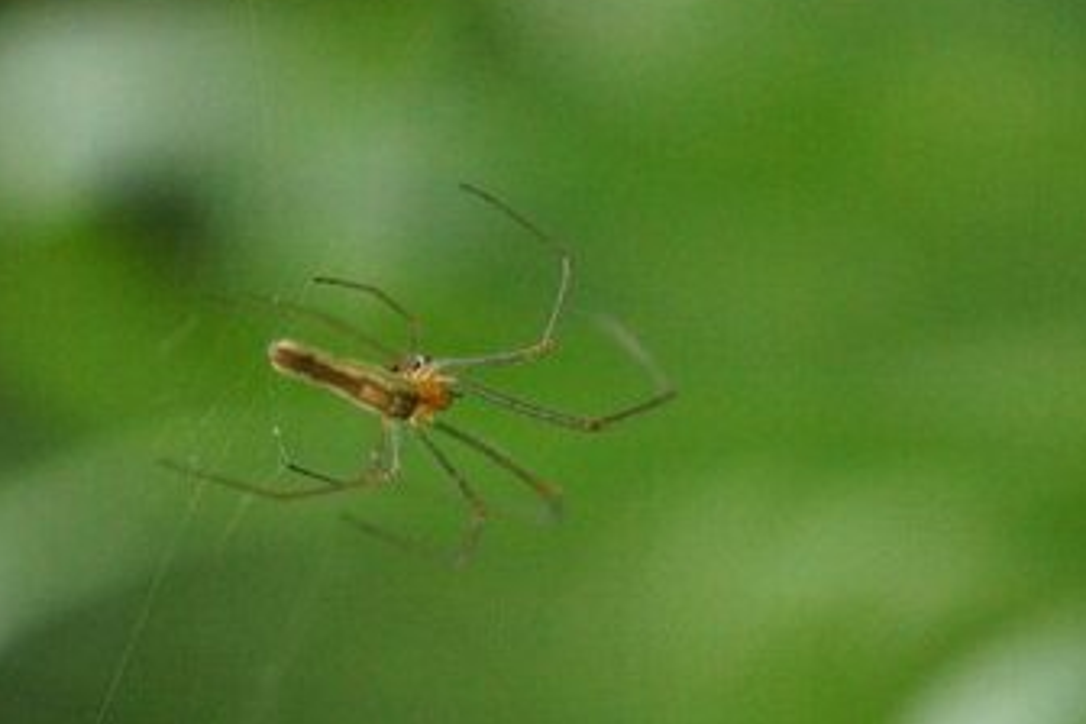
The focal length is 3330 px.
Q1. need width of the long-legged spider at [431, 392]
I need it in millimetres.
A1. 20 millimetres

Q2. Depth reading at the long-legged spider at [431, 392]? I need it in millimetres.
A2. 183 millimetres

